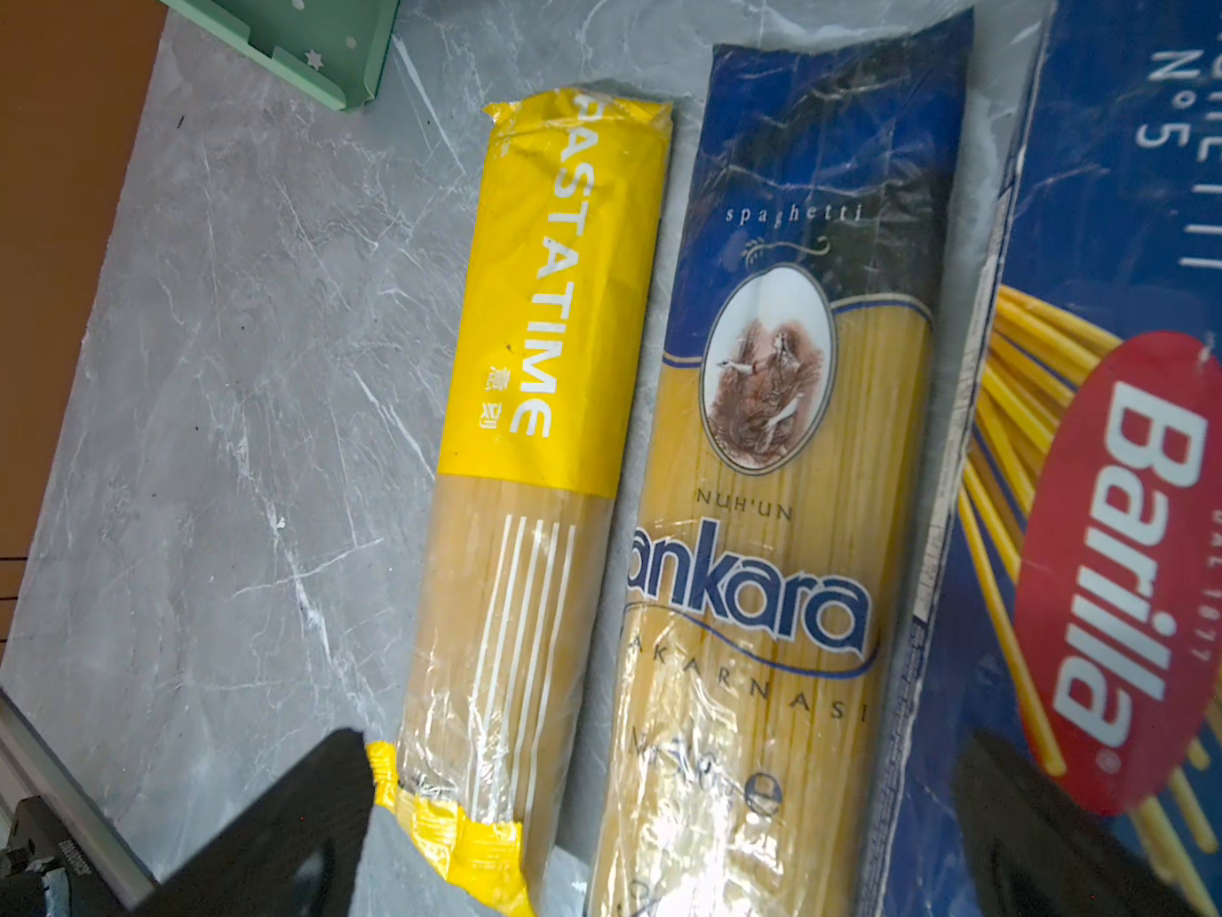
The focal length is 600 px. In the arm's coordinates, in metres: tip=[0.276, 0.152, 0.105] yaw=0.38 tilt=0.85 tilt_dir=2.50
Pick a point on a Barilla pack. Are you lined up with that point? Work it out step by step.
Barilla pack: pixel (1143, 632)
Spot straight below the gripper: (801, 686)
Gap right in the picture ≈ 0.069 m
Gap up in the picture ≈ 0.017 m
Picture right, in the arm's axes = (cos(yaw), sin(yaw)) = (cos(0.38), sin(0.38)) = (0.929, 0.371)
Picture up, in the arm's axes = (-sin(yaw), cos(yaw)) = (-0.371, 0.929)
Move = gap right × picture right + gap up × picture up = 0.069 × (0.929, 0.371) + 0.017 × (-0.371, 0.929) = (0.058, 0.041) m
New position = tip + move = (0.276, 0.152) + (0.058, 0.041) = (0.334, 0.193) m
Length of the move = √(0.058² + 0.041²) = 0.071 m
Lined up (within 0.02 m)? 0.071 ≥ 0.02, so no
